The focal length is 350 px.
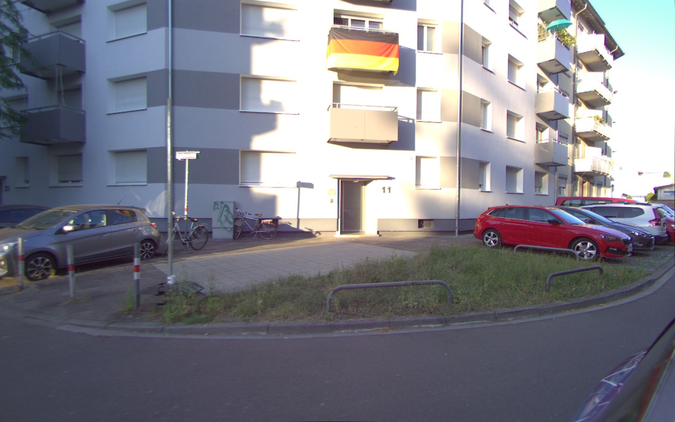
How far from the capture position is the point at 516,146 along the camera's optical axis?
727 inches

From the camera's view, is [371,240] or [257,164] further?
[257,164]

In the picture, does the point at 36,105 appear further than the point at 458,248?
Yes

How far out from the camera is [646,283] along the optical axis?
6622 millimetres

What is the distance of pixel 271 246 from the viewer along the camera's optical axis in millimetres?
11260

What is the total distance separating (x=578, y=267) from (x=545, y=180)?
17015 mm

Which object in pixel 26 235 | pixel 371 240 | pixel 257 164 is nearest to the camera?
pixel 26 235

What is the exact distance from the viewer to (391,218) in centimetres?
1458

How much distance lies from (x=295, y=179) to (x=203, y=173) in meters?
3.54

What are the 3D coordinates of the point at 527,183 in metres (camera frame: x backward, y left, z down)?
(-19.44, -10.81, -1.28)

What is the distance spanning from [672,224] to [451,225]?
8.63 metres

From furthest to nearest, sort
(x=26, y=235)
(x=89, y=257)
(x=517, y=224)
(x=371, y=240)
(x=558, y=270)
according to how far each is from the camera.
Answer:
(x=371, y=240) > (x=517, y=224) > (x=89, y=257) > (x=26, y=235) > (x=558, y=270)

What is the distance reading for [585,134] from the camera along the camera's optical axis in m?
27.0

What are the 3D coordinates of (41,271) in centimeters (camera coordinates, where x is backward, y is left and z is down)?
(-708, 591, 126)

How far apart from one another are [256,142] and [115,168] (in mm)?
6118

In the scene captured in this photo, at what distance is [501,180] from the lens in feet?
57.0

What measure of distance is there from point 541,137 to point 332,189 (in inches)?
608

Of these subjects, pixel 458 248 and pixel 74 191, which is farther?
pixel 74 191

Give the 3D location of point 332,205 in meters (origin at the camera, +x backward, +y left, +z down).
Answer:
(-14.13, 0.01, -0.07)

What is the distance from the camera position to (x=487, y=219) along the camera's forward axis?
39.1 feet

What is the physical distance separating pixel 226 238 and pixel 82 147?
771cm

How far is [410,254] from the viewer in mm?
8655

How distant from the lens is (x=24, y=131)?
1266cm
